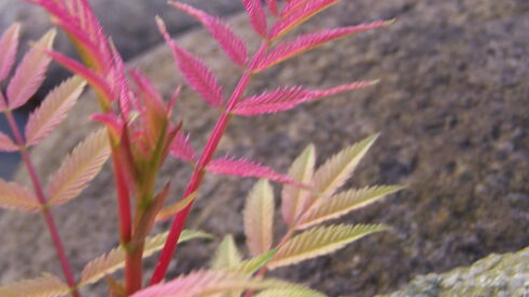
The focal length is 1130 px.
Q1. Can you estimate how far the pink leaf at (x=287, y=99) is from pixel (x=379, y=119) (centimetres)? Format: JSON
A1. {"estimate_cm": 18.0}

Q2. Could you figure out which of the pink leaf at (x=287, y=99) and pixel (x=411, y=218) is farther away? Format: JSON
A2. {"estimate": "pixel (x=411, y=218)"}

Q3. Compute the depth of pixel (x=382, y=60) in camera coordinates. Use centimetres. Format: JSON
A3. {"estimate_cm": 49.3}

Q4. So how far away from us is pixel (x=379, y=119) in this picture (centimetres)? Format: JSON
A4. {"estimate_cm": 46.8}

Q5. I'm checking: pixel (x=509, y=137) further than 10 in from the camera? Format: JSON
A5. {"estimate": true}

